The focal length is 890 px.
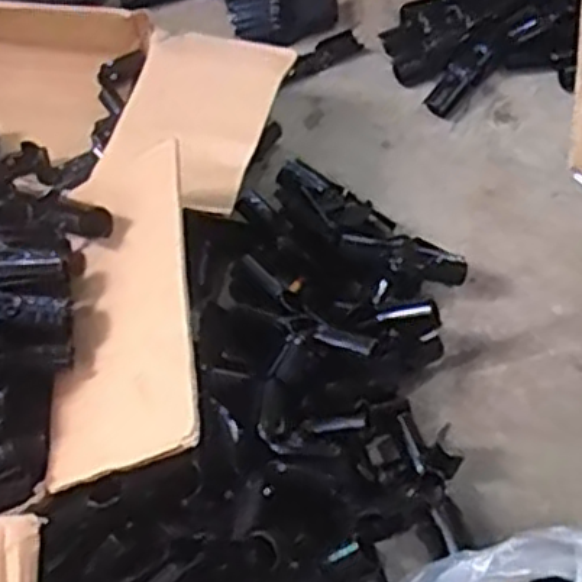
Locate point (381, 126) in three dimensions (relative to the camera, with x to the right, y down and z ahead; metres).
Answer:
(0.104, -0.189, 1.020)

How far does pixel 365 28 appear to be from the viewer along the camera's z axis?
1078mm

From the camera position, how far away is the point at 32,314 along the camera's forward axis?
0.645m

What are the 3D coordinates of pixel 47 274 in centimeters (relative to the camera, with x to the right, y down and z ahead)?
(-18.4, -1.3, 66.6)

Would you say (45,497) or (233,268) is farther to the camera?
(233,268)

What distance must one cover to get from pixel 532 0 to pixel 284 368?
56.7cm

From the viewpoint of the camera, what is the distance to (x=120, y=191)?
28.96 inches

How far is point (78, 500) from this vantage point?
0.667m

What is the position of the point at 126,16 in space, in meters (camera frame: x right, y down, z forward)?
(-0.172, -0.288, 0.915)

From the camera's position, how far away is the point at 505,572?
0.667 metres

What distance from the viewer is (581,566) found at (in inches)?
25.65

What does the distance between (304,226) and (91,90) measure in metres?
0.293

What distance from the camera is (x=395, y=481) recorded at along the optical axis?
794 millimetres

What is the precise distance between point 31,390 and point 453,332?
413 millimetres

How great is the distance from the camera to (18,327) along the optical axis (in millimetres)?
640

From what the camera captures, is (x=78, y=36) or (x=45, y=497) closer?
(x=45, y=497)

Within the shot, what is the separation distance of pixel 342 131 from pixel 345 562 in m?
0.500

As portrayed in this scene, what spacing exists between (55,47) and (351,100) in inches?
13.29

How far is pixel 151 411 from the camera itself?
2.047 feet

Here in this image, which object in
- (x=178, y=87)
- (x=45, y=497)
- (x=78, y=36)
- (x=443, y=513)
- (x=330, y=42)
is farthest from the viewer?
(x=330, y=42)

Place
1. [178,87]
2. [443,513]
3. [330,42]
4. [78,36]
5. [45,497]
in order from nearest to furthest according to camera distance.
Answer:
1. [45,497]
2. [443,513]
3. [178,87]
4. [78,36]
5. [330,42]

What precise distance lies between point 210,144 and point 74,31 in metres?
0.256

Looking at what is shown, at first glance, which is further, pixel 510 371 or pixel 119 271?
pixel 510 371
